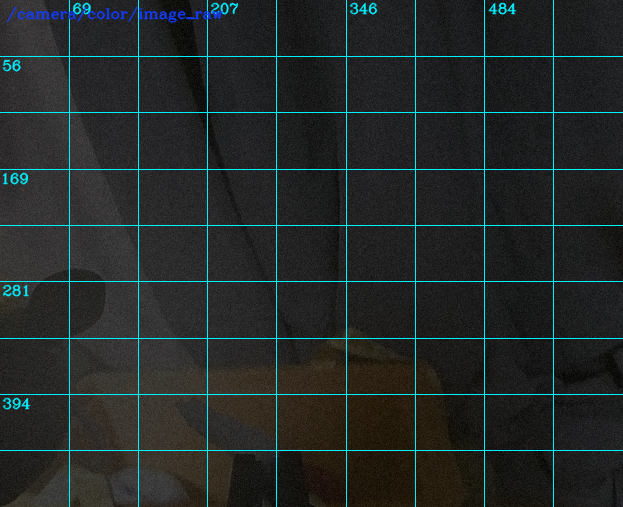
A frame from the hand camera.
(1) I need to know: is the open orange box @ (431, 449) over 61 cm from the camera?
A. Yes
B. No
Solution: B
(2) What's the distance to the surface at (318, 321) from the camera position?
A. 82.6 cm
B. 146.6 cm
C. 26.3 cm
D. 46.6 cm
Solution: D
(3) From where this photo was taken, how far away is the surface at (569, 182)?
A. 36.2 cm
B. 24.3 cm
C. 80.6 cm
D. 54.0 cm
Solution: A
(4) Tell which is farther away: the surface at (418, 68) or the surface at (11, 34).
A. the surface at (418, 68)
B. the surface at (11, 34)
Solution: B
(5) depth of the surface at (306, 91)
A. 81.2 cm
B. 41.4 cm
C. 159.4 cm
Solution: B
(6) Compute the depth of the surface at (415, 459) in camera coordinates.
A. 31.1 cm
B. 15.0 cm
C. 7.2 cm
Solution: A
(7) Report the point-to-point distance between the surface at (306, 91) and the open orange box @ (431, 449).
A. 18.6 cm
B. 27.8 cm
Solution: B
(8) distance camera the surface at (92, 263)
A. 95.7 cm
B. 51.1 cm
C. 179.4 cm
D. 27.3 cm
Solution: B
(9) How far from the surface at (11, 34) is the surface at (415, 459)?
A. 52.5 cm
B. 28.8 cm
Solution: A
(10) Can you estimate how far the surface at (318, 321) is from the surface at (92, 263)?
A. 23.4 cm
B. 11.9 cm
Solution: A
